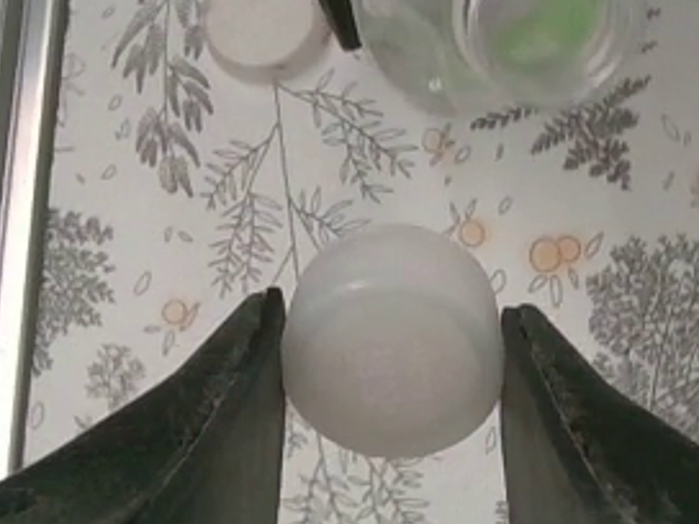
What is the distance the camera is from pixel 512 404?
5.28 inches

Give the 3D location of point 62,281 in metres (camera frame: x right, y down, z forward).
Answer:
(-0.091, 0.006, 0.329)

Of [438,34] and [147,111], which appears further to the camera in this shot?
[147,111]

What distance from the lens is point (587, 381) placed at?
10.9 cm

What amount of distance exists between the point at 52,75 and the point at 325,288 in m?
0.244

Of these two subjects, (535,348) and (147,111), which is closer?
(535,348)

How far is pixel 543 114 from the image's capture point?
0.328 m

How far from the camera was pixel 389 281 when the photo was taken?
0.439ft

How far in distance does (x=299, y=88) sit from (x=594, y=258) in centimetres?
11.3

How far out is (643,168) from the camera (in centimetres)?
32.1

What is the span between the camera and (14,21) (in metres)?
0.362

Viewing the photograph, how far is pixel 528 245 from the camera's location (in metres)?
0.318

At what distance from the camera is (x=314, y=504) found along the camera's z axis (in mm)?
304

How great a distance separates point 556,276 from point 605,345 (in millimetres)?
26

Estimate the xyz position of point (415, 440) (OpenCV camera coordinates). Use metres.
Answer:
(0.009, 0.025, 0.142)

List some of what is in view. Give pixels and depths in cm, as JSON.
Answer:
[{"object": "small round white plastic cap", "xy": [391, 335], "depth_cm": 13.6}]

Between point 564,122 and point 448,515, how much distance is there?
0.130m

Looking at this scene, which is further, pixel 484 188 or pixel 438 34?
pixel 484 188
